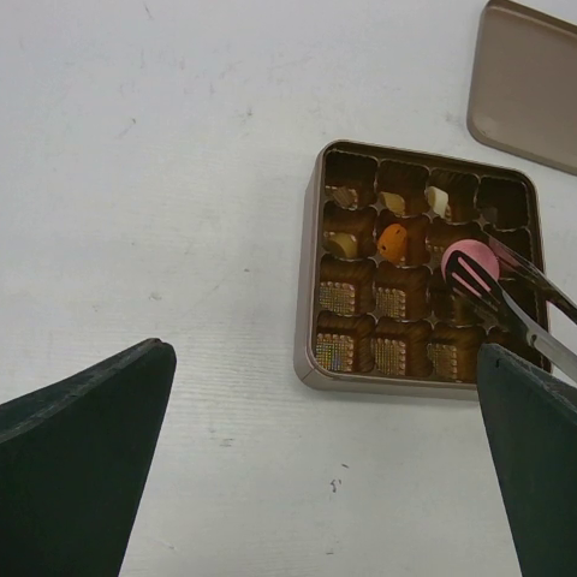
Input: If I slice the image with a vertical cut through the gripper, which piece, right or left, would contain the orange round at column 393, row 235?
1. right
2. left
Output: 1.
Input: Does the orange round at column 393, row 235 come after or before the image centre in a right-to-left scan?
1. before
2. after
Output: 1.
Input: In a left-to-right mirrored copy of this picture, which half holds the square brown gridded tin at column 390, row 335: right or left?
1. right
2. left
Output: 2.
